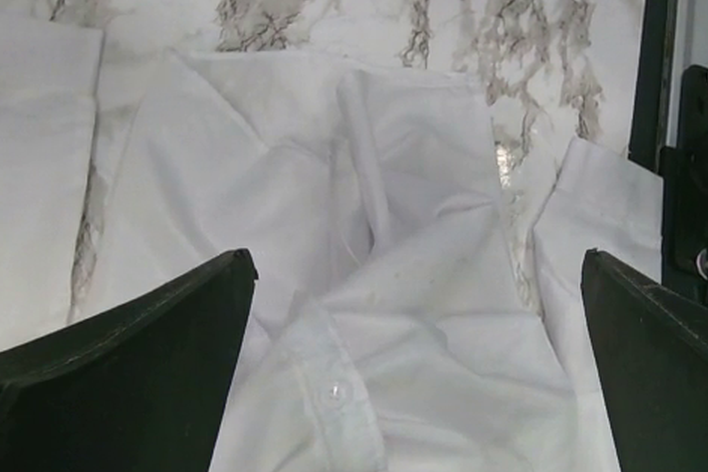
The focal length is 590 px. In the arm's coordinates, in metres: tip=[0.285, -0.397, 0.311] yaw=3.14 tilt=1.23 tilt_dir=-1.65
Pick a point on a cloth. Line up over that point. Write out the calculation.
Cloth: at (26, 71)
Where the gripper would land: (361, 332)
Offset right in the picture ≈ -0.234 m
Offset up in the picture ≈ 0.188 m
Picture right, in the arm's axes = (cos(yaw), sin(yaw)) = (cos(3.14), sin(3.14)) = (-1.000, 0.002)
Picture up, in the arm's axes = (-sin(yaw), cos(yaw)) = (-0.002, -1.000)
Move = offset right × picture right + offset up × picture up = -0.234 × (-1.000, 0.002) + 0.188 × (-0.002, -1.000) = (0.234, -0.188) m
New position = tip + move = (0.285, -0.397) + (0.234, -0.188) = (0.519, -0.585) m
Distance to move = √(0.234² + (-0.188)²) = 0.300 m
Already lined up (within 0.02 m)? 0.300 ≥ 0.02, so no
